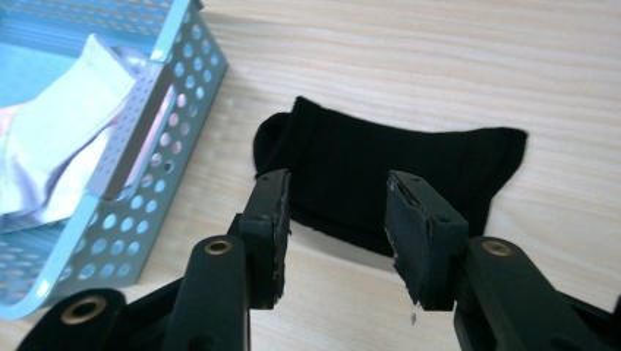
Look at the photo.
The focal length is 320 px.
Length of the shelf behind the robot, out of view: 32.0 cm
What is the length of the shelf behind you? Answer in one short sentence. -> The shelf is 32.0 cm long.
Checking: how far is the spot at (298, 81) from my camera right now? Reply in plain English. -> About 0.253 meters.
How much distance separates the camera from the table at pixel (410, 50)? Reply in plain English. -> Looks like 0.245 meters.
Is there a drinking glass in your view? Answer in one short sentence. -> No, there is no drinking glass in view.
Please determine how far apart the spot at (202, 255) and the spot at pixel (388, 151) are. Reply in plain English. -> It comes to 0.180 meters.
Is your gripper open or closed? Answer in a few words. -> It is open.
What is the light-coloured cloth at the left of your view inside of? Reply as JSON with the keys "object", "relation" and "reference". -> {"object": "light-coloured cloth", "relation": "in", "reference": "blue basket"}
Which of these two is further from the camera: the spot at (339, 146), the spot at (202, 255)? Reply in plain English. -> The more distant is the spot at (339, 146).
